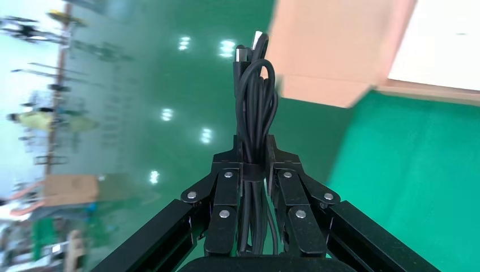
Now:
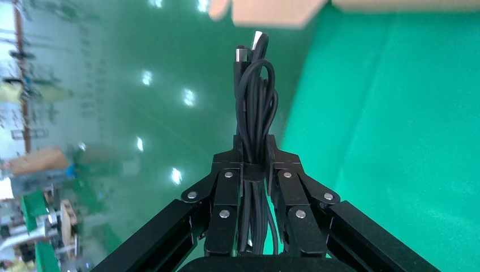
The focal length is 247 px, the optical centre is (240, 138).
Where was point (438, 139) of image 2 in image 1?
out of view
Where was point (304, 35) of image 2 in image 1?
[345, 111]
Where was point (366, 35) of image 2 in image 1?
[406, 118]
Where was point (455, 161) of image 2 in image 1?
out of view
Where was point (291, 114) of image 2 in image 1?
[330, 180]
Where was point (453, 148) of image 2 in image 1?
out of view
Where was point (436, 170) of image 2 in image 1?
out of view
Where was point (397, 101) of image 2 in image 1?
[437, 180]
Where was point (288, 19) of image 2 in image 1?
[333, 98]
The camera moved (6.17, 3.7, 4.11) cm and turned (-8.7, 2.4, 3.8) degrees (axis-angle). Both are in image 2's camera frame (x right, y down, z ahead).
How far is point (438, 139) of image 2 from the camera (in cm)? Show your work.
Match in image 1: out of view, so can't triangulate
Depth ~ 29.8 cm
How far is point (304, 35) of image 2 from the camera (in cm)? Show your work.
Match in image 1: (345, 111)
Lens distortion: small
With the camera's turn undone = (345, 111) rotated by (8.7, -2.4, -3.8) degrees = (333, 66)
Disparity in y = 66 - 35 = 31 px
Pixels from centre = 66 - 138 = -72 px
Depth = (focal length * move down - pixels from centre * move ahead) / disparity = (247 * 3.7 - (-72) * 4.11) / 31 = (913.9 - (-295.92)) / 31 = 1209.82 / 31 = 39.0 cm
